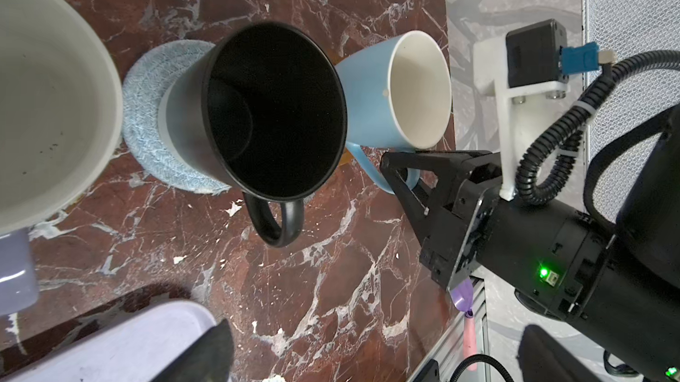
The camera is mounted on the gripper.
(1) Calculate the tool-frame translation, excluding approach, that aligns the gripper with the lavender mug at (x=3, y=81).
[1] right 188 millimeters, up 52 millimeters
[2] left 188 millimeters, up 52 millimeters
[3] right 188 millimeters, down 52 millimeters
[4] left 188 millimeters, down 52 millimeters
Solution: [2]
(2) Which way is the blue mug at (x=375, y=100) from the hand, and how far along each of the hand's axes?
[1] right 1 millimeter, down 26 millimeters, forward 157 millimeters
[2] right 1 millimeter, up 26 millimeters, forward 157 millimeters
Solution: [2]
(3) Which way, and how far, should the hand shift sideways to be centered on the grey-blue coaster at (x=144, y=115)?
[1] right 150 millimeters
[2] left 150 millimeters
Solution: [2]
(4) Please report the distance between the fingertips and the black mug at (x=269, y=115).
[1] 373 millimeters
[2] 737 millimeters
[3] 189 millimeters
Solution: [3]
